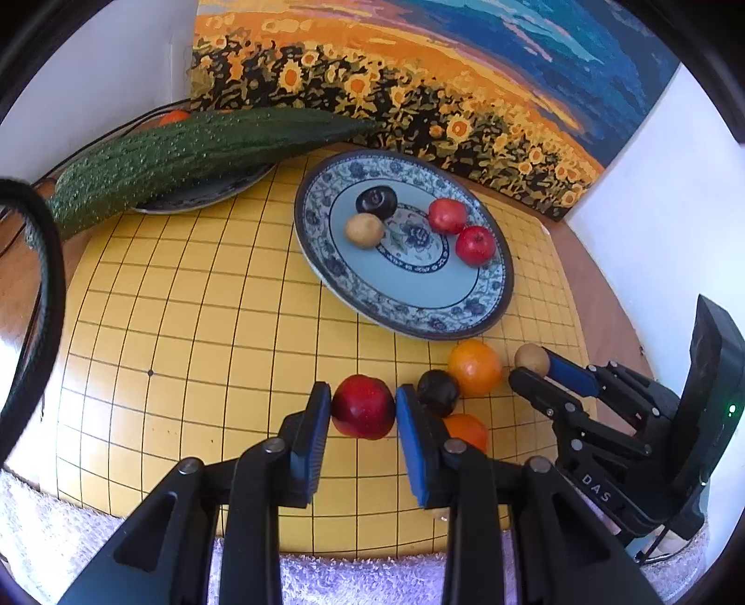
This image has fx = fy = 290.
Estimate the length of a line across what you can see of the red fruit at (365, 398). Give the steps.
Actual span ≈ 2.8 cm
Opposite edges: (359, 439), (369, 376)
Apparent span = sqrt((369 - 359)^2 + (439 - 376)^2) = 64 px
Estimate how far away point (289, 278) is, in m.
0.170
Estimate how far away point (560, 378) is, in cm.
16.0
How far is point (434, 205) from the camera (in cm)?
19.9
